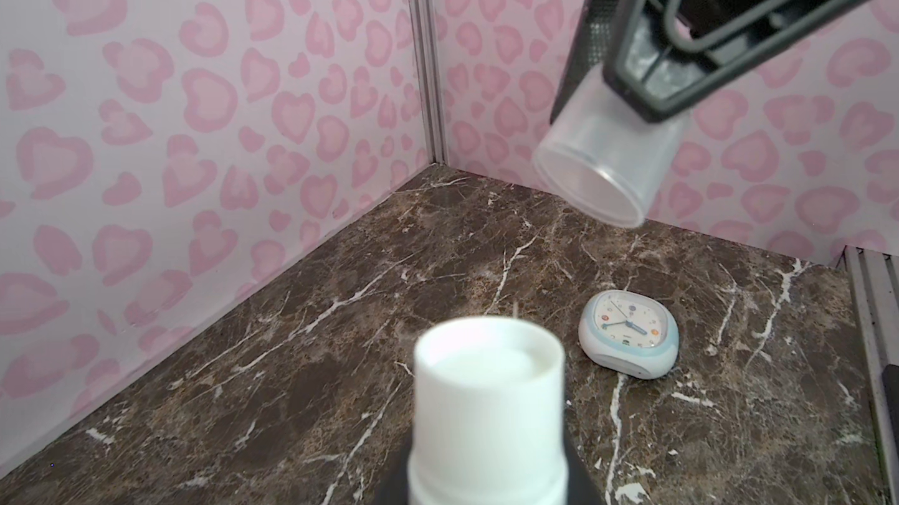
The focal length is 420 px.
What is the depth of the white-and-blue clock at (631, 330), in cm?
47.3
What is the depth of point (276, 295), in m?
0.582
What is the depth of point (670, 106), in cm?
7.9
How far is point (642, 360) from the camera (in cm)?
43.2
